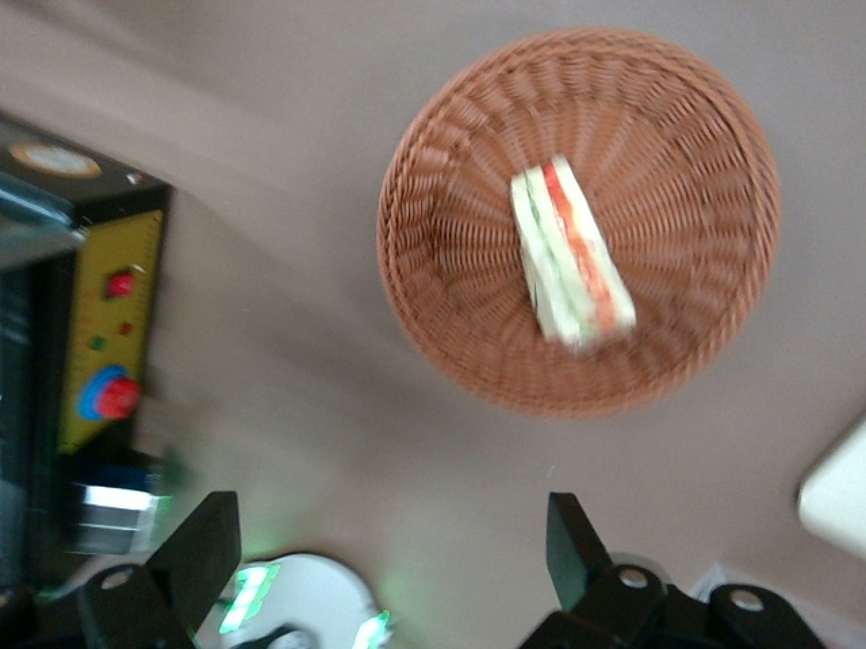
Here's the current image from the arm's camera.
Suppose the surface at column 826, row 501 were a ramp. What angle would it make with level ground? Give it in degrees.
5°.
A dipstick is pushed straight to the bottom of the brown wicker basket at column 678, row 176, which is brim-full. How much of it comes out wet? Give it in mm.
47 millimeters.
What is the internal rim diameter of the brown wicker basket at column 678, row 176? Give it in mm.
275 millimeters.
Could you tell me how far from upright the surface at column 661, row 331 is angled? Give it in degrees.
43°.
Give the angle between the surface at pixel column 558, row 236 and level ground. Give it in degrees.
49°.
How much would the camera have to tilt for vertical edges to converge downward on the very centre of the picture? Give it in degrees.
24°.
